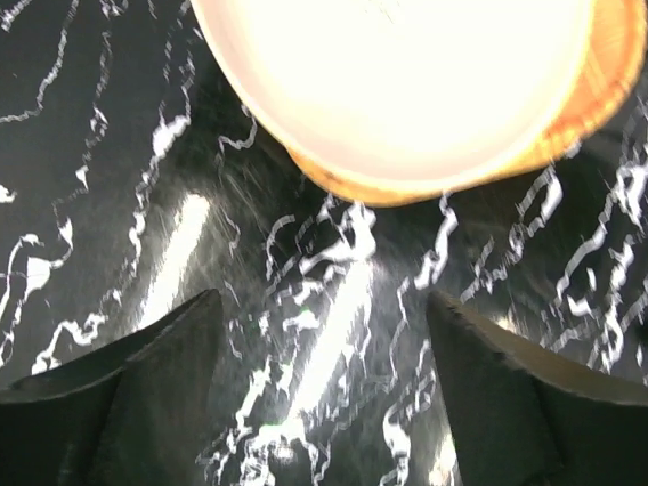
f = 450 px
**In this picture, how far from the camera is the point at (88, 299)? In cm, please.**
26.4

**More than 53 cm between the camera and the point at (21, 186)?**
nope

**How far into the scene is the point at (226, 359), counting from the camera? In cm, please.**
27.6

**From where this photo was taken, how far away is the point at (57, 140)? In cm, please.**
25.3

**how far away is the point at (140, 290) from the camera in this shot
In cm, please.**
26.6

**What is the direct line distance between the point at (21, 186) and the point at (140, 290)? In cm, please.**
8.8

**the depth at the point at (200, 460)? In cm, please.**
28.1

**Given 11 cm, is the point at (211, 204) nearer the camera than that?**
nope

